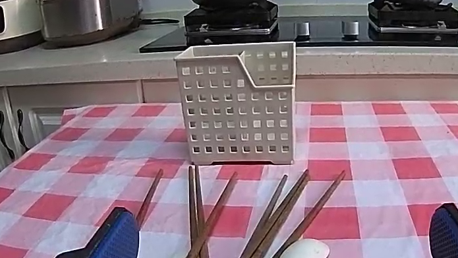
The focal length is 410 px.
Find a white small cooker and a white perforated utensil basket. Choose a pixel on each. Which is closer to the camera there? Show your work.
White small cooker: pixel (6, 0), depth ≈ 96.6 cm
White perforated utensil basket: pixel (236, 90), depth ≈ 49.7 cm
Comparison: 49.7 < 96.6
Closer to the camera: white perforated utensil basket
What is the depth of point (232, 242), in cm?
37.7
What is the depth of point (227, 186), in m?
0.461
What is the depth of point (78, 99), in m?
0.807
